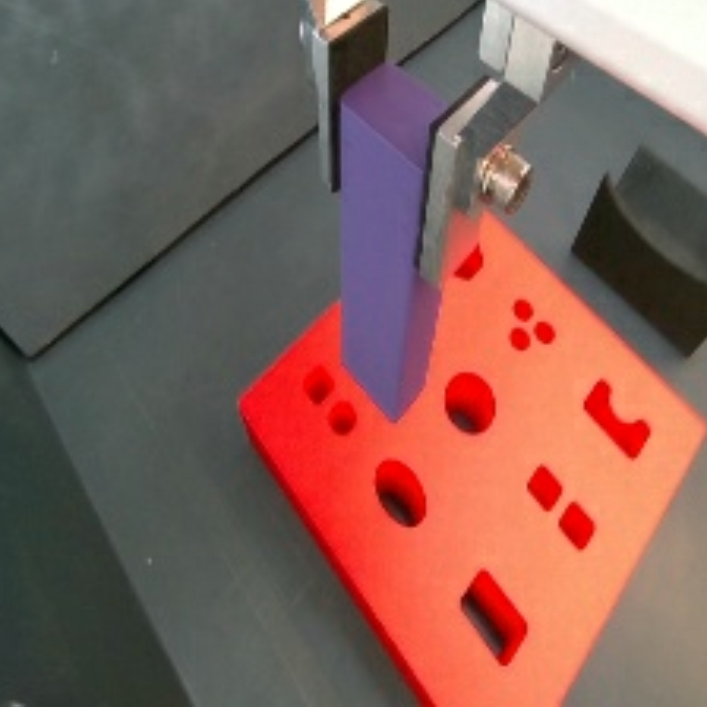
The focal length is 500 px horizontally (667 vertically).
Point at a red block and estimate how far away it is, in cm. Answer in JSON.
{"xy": [487, 534], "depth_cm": 30.1}
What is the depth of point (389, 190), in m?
0.14
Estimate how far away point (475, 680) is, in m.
0.27
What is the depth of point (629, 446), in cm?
34.8
